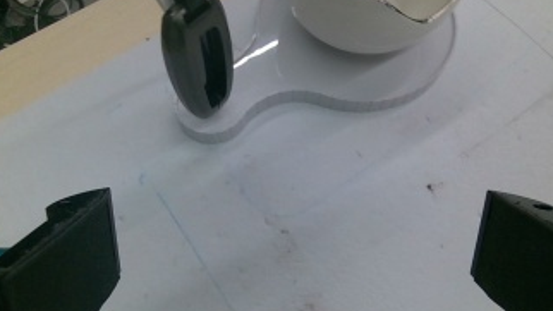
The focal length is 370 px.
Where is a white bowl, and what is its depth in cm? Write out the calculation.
Location: (375, 12)
Edge pixels: (294, 16), (442, 16)
Span in the image = 442 - 294 = 148 px
Actual span ≈ 10.0 cm
Distance from the camera = focal length × actual span / span in the image = 370 × 10.0 / 148 = 25.0 cm
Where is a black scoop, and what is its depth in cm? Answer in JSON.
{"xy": [198, 59], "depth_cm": 22.0}
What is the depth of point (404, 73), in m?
0.295
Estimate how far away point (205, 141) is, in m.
0.292
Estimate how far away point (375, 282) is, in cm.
25.5
